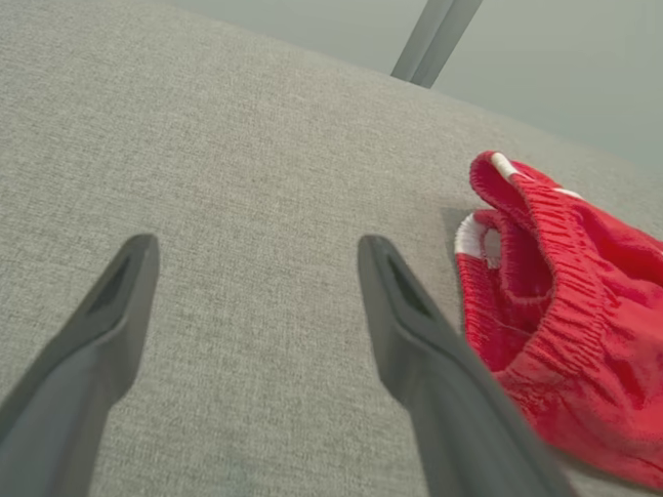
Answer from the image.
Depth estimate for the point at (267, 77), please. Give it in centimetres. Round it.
around 30 centimetres

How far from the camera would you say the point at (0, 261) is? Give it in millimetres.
around 149 millimetres

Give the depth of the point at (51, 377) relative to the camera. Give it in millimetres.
around 68 millimetres

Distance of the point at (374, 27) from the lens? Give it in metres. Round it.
around 0.64 metres

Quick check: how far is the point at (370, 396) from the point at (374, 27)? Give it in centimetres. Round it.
around 57 centimetres

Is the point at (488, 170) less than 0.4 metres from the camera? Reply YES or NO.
YES

